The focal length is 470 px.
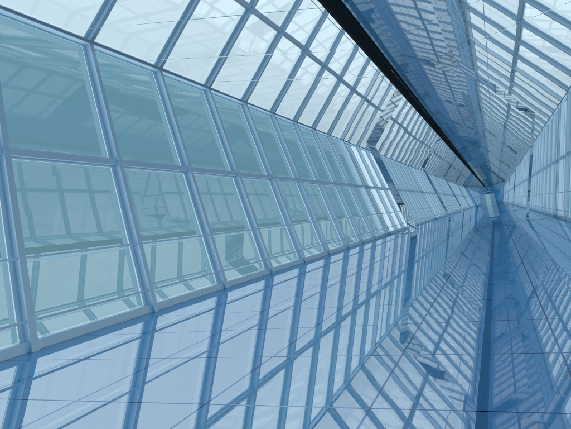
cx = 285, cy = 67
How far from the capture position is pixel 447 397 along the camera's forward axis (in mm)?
2491

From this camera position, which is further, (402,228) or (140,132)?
(140,132)

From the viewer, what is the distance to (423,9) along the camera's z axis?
700 centimetres

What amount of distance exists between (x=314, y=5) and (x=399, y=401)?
4.41 metres

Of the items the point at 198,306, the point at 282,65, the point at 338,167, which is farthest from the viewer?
the point at 338,167

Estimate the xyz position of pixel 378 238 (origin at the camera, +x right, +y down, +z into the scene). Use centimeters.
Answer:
(382, 703, 1942)

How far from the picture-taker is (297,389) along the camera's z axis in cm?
288

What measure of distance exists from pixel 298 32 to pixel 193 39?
6.27 feet

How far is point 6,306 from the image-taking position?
4584 cm

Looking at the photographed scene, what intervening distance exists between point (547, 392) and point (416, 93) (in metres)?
9.13

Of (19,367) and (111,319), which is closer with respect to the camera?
(19,367)

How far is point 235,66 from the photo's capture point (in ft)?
31.7

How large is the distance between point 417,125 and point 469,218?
18.6m

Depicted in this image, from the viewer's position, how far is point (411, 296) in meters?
5.50

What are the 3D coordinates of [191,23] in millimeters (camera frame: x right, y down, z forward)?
(-1421, -655, 7140)

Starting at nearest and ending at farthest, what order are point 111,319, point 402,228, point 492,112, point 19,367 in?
point 19,367
point 111,319
point 492,112
point 402,228

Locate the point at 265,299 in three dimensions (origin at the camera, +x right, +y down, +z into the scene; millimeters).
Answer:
(-277, 3243, 6596)

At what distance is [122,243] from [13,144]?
1816 cm

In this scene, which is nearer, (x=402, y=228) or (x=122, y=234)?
(x=402, y=228)

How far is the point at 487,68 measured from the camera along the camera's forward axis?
11.2m

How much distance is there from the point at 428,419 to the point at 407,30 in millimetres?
5915

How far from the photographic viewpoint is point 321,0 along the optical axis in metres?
6.09

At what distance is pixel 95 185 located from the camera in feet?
153
